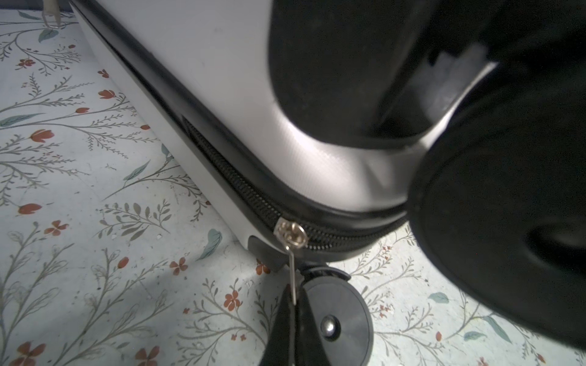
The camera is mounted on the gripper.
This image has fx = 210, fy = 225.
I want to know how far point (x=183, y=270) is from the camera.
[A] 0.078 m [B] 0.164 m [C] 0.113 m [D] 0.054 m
B
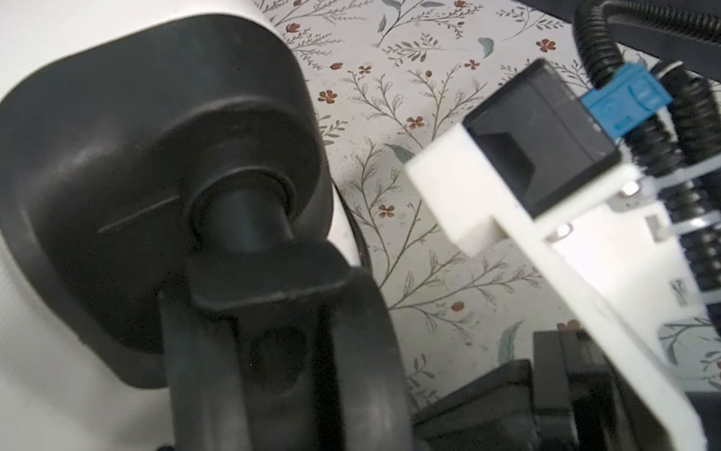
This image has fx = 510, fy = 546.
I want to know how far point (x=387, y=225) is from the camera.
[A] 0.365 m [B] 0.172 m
A
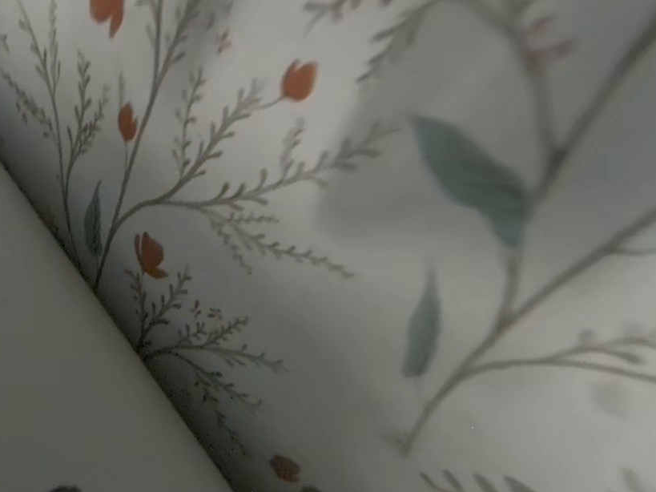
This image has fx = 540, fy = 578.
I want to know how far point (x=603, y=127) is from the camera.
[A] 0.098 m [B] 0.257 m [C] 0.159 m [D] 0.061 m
A
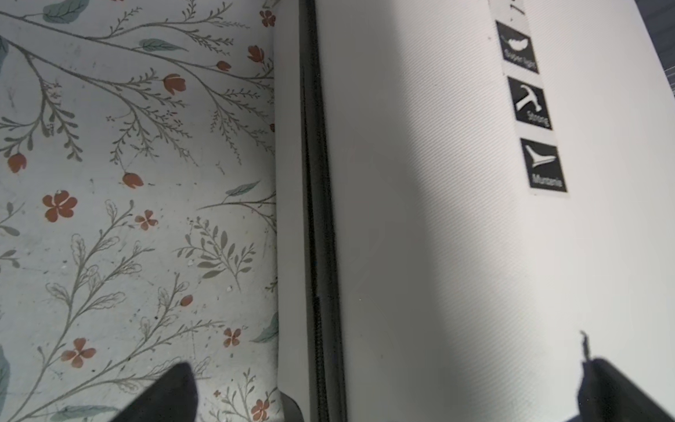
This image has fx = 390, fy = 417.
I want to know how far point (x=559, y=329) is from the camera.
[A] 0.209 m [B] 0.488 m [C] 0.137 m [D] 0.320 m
C
